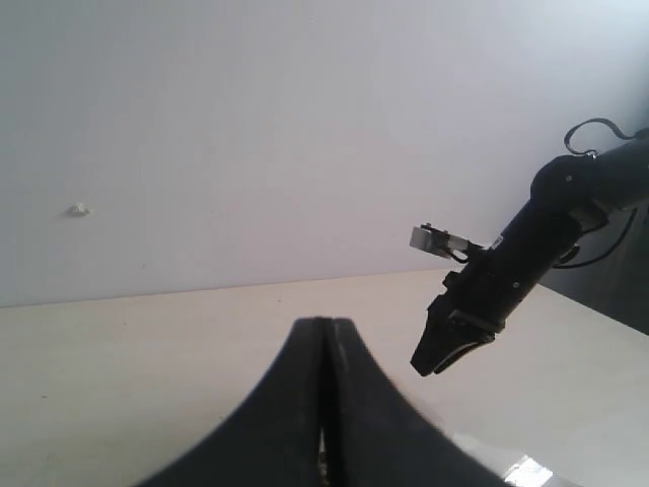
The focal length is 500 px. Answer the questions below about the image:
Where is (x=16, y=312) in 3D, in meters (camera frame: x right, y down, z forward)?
(-0.366, 0.110, 0.603)

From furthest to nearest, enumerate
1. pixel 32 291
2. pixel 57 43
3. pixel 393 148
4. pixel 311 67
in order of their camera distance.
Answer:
1. pixel 393 148
2. pixel 311 67
3. pixel 32 291
4. pixel 57 43

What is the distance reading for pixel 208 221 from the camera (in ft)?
2.327

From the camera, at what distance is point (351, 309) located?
2.519 ft

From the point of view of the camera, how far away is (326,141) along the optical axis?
2.471 feet

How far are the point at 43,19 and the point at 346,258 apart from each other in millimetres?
553

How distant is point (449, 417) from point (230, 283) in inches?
14.83

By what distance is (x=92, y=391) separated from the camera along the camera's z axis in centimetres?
49.3

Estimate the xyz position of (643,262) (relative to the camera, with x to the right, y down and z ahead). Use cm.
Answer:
(85.4, 11.1, 134.5)

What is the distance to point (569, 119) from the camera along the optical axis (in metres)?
1.004

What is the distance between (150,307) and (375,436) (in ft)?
2.133

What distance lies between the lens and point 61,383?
496 mm

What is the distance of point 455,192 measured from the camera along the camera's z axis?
93.4 cm

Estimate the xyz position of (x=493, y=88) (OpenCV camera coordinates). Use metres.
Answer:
(0.296, -0.228, 0.871)

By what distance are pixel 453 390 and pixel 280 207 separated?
35.2 cm

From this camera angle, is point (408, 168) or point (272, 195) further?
point (408, 168)

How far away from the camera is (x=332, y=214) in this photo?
2.676 feet

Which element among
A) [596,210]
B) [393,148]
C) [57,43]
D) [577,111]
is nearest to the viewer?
[596,210]

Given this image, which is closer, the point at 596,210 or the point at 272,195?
the point at 596,210

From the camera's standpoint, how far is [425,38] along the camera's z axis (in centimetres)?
76.4

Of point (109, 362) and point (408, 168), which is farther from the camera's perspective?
point (408, 168)

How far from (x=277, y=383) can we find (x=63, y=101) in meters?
0.573

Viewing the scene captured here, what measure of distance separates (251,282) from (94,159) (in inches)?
11.86
